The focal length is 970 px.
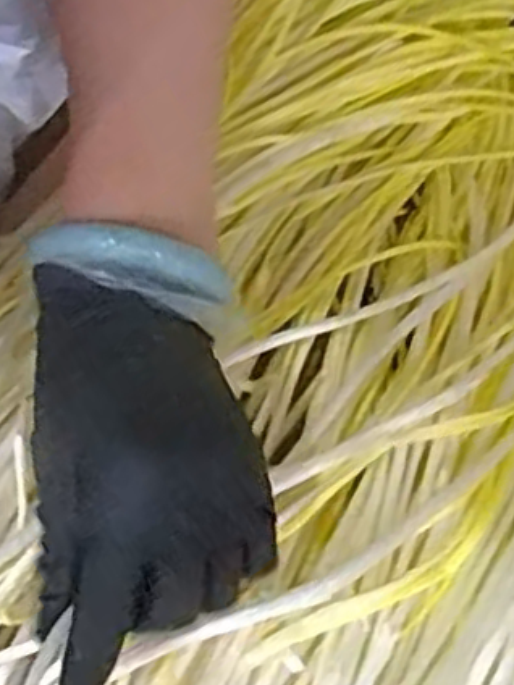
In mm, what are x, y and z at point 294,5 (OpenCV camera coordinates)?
(16, -142, 433)

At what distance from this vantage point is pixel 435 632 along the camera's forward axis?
35.9 centimetres

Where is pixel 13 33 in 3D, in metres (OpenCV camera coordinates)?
(-0.236, -0.296, 0.967)

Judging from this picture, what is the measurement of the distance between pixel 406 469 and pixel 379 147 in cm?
15.9

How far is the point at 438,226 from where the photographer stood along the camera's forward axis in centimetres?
43.5

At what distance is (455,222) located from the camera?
43.5cm

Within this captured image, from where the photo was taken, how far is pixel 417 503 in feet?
1.237

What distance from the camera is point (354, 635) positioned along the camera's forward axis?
347 millimetres

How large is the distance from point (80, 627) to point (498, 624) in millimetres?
161

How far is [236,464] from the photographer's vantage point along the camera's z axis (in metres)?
0.317

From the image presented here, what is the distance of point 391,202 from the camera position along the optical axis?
438mm

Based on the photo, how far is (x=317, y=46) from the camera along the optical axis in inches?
17.31

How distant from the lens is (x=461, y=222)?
1.427 ft

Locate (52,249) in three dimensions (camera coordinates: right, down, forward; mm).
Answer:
(-66, -29, 317)

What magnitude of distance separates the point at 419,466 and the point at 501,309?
3.26 inches

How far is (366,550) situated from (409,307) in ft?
0.354
